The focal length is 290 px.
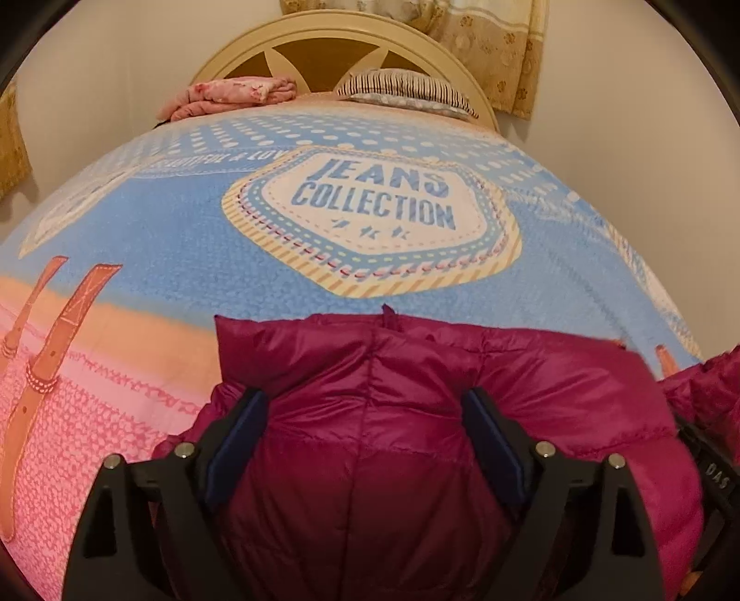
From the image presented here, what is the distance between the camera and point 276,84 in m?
0.852

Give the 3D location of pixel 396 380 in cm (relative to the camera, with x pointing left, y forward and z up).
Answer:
(-1.4, 11.1, -2.6)

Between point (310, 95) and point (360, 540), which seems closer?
point (360, 540)

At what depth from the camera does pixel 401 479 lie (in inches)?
3.63

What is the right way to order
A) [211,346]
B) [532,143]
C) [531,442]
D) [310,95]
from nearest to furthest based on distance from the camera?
1. [531,442]
2. [211,346]
3. [310,95]
4. [532,143]

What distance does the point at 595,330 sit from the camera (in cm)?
18.4

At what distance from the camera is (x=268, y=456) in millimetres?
97

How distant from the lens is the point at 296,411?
0.108m

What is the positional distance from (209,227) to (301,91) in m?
1.436

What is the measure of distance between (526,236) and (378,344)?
0.256m

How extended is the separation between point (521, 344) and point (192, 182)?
0.397 meters

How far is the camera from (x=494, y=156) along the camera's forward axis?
52.0cm

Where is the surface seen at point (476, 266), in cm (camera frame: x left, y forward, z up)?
(-9.5, 21.9, 4.0)

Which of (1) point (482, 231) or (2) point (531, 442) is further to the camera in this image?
(1) point (482, 231)

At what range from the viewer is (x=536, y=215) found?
0.317 m

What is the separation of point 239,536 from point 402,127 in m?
0.775

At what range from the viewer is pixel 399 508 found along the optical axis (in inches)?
3.34

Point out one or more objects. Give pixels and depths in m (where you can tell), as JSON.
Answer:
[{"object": "striped pillow", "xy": [402, 88], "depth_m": 0.919}, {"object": "magenta puffer jacket", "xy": [416, 370], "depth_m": 0.112}, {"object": "cream round headboard", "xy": [323, 41]}, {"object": "folded pink cloth", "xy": [227, 94], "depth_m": 0.751}]
